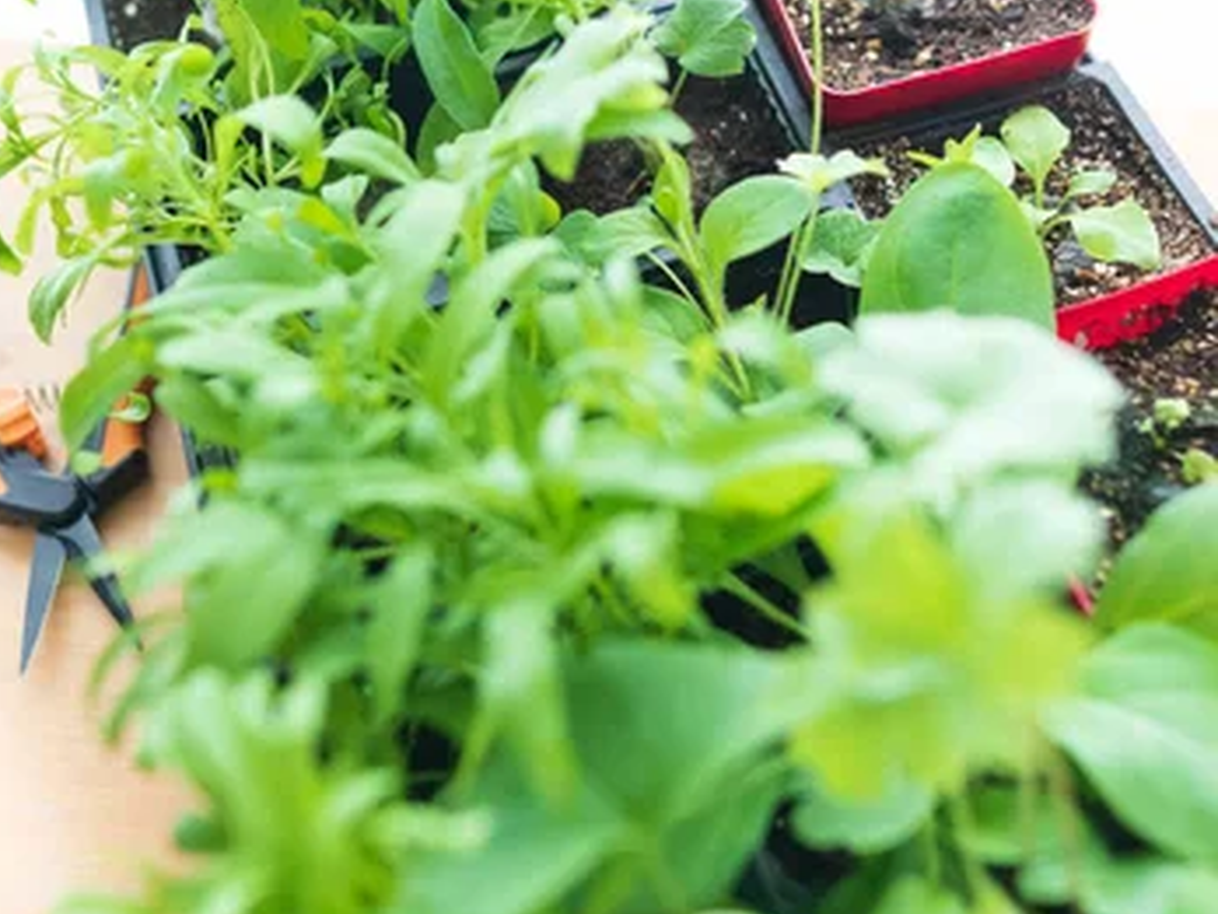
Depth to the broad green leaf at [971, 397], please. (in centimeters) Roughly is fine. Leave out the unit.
53
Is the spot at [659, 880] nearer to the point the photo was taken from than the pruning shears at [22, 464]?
Yes.
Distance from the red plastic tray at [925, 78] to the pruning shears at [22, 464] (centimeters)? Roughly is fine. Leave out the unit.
31
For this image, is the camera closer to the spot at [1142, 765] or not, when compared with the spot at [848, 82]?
Yes.
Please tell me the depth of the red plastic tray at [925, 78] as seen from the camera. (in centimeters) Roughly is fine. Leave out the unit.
77
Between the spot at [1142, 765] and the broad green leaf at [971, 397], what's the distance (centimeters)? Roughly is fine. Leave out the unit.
9
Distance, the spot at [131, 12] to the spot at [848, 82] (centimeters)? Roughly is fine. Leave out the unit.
26
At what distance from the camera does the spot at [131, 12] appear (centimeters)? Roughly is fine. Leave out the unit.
87
